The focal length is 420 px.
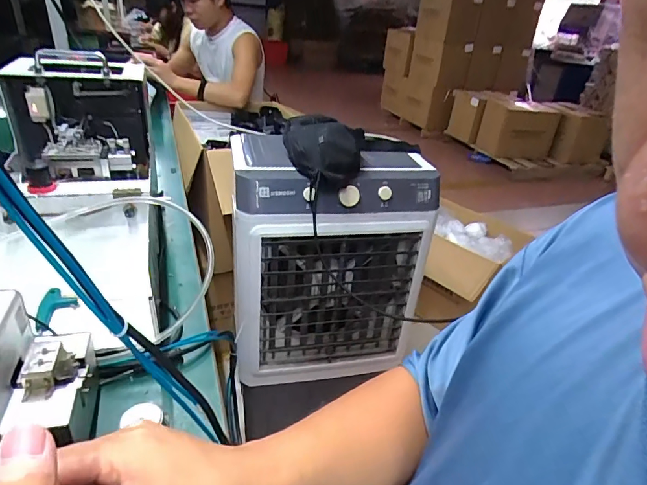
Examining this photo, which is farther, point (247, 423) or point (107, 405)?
point (247, 423)

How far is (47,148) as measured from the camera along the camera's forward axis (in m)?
0.620

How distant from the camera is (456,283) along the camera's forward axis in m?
1.359

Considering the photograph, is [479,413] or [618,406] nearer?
[618,406]

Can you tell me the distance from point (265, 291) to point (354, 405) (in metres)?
0.501

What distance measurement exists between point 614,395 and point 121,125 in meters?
0.804

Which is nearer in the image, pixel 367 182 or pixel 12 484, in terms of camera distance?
pixel 12 484

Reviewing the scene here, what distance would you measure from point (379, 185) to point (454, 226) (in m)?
0.984

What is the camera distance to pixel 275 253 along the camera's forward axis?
822 millimetres

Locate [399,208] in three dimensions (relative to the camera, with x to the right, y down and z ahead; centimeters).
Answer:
(14.7, -6.7, 82.8)

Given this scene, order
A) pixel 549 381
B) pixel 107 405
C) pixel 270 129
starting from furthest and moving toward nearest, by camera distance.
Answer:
pixel 270 129 > pixel 107 405 > pixel 549 381

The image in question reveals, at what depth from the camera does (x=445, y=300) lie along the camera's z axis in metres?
1.475

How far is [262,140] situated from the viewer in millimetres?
920

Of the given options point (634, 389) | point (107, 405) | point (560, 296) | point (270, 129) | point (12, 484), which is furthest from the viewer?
point (270, 129)

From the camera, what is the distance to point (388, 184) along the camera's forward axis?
80.5cm

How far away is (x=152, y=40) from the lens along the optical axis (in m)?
1.859

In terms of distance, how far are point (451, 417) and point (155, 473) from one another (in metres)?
0.207

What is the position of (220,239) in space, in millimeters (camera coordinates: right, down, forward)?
(-292, -9, 1203)

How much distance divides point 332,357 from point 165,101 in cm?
114.4

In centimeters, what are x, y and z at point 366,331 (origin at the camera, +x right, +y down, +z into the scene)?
(10.1, 20.9, 99.1)

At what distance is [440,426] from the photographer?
0.330 meters

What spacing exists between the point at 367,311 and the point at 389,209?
0.264m

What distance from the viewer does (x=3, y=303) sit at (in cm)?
40.7
